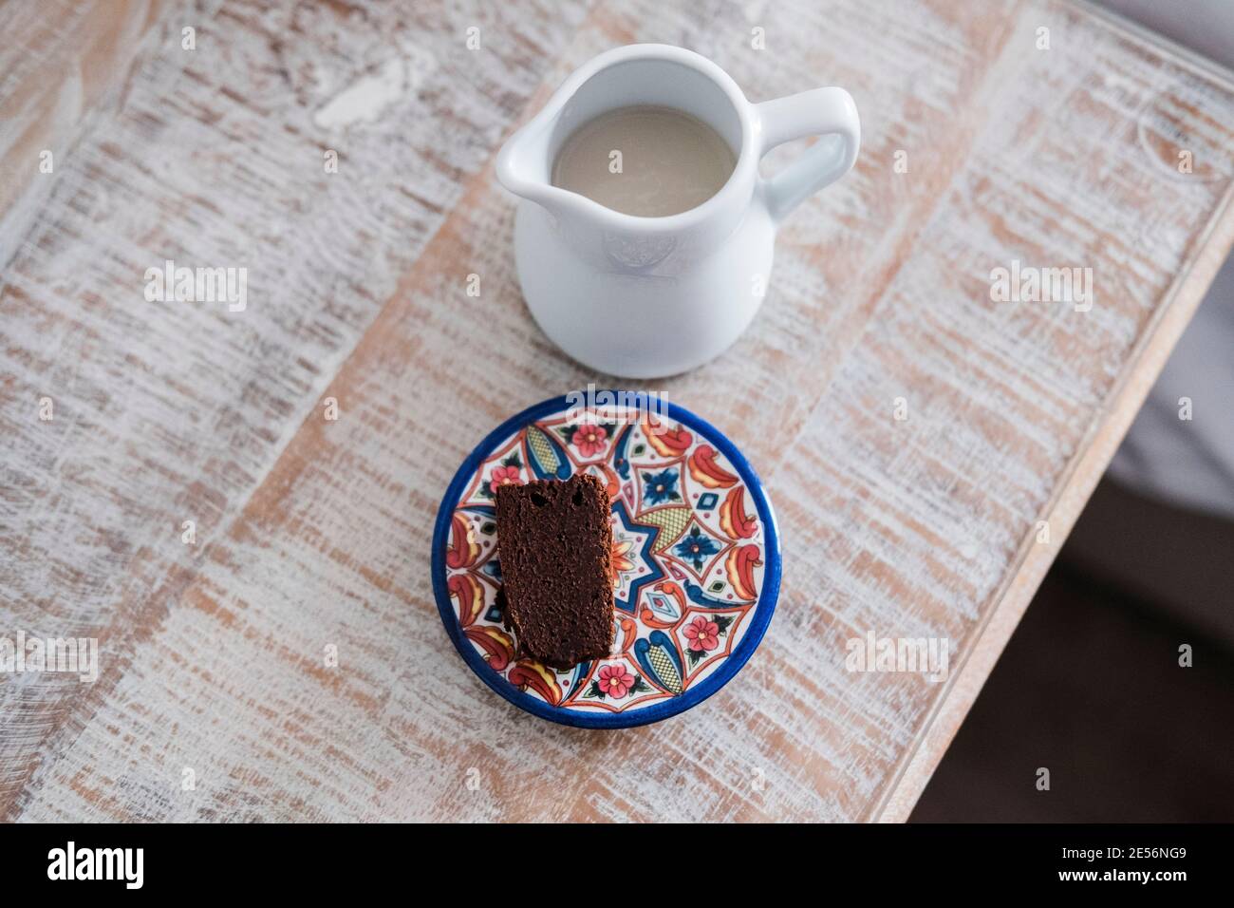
Q1. longest dimension the chocolate brownie slice at pixel (556, 567)
Report lengths in cm. Roughly is fine. Answer in JSON.
A1. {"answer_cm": 6}

Q2. Test: the decorative ceramic plate at pixel (655, 558) width greater than 20 centimeters? Answer in JSON.
A2. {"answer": false}

Q3. Determine whether the chocolate brownie slice at pixel (556, 567) is wider than 2 centimeters. Answer in JSON.
A3. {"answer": true}

Q4. Can I get the width of the white ceramic pitcher at pixel (675, 255)? Report lengths in cm. Roughly is fine. Answer in JSON.
A4. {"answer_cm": 10}

Q5. please estimate depth for the white ceramic pitcher at pixel (675, 255)
Report lengths in cm. Roughly is fine. Answer in JSON.
A5. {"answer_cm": 51}

Q6. Measure the chocolate brownie slice at pixel (556, 567) to the decorative ceramic plate at pixel (655, 558), straight line. Report lengths in cm. Roughly is fine. Answer in JSON.
A6. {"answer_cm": 4}

